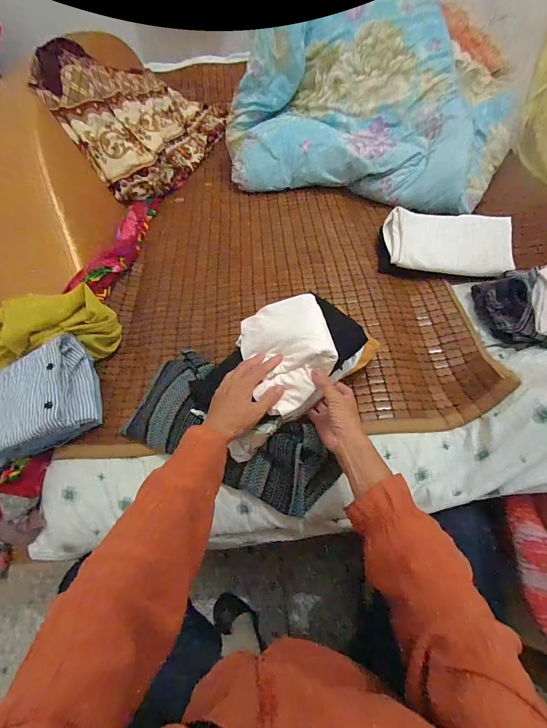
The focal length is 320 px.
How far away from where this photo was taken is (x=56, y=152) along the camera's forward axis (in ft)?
2.523

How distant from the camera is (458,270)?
0.687 m

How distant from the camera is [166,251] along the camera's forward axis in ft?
2.766

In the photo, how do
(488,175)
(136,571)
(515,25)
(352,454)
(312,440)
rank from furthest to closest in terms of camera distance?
(515,25)
(488,175)
(312,440)
(352,454)
(136,571)

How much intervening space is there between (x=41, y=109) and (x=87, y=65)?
24.0 centimetres

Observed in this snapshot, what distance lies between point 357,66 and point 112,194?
786 millimetres

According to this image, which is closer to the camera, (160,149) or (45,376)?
(45,376)

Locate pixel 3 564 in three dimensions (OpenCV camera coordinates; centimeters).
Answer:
(-45.6, 34.0, 54.9)

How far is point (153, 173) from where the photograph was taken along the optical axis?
954 mm

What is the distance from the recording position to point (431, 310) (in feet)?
2.204

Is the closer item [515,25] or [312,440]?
[312,440]

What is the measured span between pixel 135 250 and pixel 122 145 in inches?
12.49

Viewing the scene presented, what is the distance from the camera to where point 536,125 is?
3.454 feet

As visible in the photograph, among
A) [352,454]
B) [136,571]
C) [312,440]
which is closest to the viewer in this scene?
[136,571]

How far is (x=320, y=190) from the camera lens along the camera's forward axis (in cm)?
98.6

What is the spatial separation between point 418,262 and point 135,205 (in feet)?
2.562

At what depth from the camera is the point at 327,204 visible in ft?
3.068

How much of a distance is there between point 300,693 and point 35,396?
51.6cm

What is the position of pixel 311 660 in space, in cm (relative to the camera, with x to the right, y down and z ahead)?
(3.9, 30.8, 33.7)

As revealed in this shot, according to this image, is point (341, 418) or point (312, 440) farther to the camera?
point (312, 440)

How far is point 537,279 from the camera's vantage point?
56.5 cm

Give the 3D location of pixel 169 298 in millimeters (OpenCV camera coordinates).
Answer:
(-238, -151, 744)

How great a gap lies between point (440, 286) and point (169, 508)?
2.222ft
